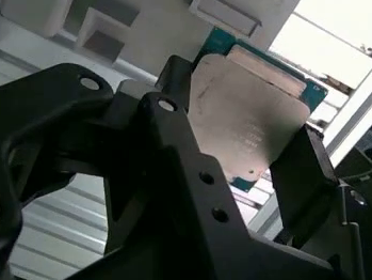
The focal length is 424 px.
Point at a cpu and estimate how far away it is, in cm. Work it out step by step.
Position in the image: (249, 113)
Edges: (193, 71), (286, 146)
Size in the image = sqrt((286 - 193)^2 + (146 - 71)^2) = 119 px
Real size ≈ 4.4 cm
Depth = focal length * real size / size in the image = 424 * 4.4 / 119 = 15.7 cm
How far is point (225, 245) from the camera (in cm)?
7.3
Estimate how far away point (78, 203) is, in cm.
46.8
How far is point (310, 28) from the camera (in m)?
0.352
